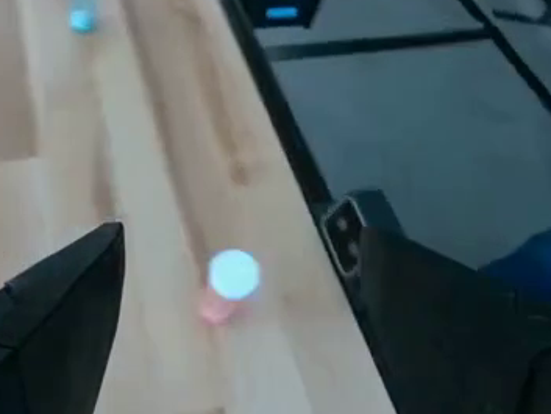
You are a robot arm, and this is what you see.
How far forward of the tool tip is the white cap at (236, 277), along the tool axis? Looks like 14.0 cm.
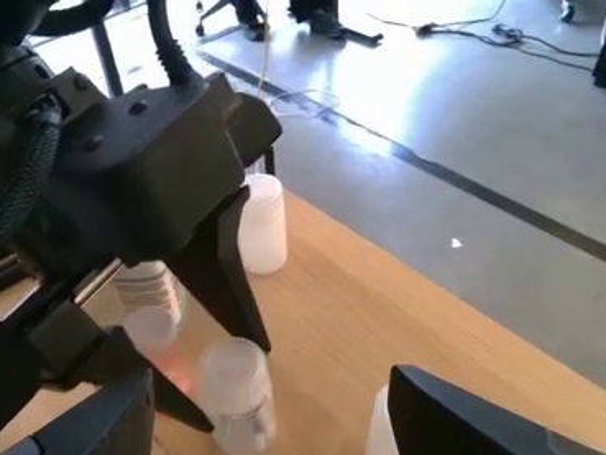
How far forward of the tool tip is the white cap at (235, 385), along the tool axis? Looks like 11.1 cm.
